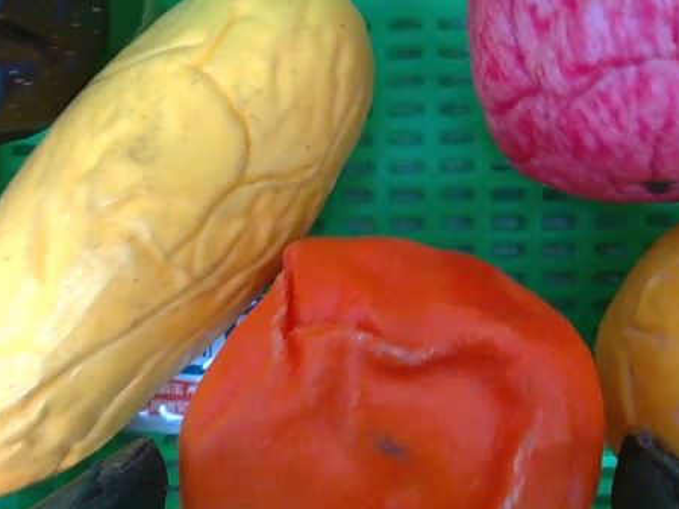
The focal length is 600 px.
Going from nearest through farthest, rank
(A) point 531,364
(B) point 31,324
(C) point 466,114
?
(A) point 531,364
(B) point 31,324
(C) point 466,114

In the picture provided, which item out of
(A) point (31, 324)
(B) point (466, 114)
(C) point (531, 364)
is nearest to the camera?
(C) point (531, 364)

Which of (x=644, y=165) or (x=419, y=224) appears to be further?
(x=419, y=224)

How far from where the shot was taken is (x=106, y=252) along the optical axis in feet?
0.32

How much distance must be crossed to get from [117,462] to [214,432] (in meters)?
0.01

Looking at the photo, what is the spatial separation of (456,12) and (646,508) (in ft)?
0.37

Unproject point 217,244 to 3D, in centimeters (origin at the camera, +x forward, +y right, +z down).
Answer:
(10.5, -2.1, -0.2)

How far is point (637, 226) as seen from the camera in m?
0.14

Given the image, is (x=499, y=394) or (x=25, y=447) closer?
(x=499, y=394)

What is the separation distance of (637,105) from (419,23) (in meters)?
0.07

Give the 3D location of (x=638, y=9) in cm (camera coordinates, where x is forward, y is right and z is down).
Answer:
(7.4, 3.9, -3.2)

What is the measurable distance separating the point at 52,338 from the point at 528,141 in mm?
84

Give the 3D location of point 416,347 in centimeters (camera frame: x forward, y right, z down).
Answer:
(8.0, 1.0, 1.3)

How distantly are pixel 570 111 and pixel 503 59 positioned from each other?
0.01 meters

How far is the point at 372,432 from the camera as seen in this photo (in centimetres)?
8.1

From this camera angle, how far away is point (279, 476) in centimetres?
8.3

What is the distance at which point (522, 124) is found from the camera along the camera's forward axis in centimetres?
9.4

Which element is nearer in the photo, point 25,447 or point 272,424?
point 272,424

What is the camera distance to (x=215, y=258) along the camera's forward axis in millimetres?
105

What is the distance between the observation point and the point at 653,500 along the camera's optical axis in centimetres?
7.8

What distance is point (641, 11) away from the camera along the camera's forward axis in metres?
0.07

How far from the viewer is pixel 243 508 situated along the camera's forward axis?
0.08 meters
